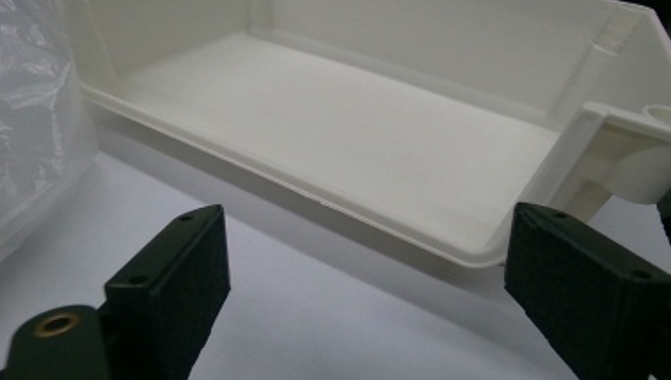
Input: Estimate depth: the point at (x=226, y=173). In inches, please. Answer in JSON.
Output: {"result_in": 7.8}
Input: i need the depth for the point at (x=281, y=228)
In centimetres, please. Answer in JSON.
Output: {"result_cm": 17.3}
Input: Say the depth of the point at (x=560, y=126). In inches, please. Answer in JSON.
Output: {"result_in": 10.6}
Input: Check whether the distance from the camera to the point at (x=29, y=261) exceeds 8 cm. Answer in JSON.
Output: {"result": true}
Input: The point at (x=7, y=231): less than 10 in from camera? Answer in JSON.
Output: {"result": true}
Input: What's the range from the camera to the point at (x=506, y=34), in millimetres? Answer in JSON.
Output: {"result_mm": 275}
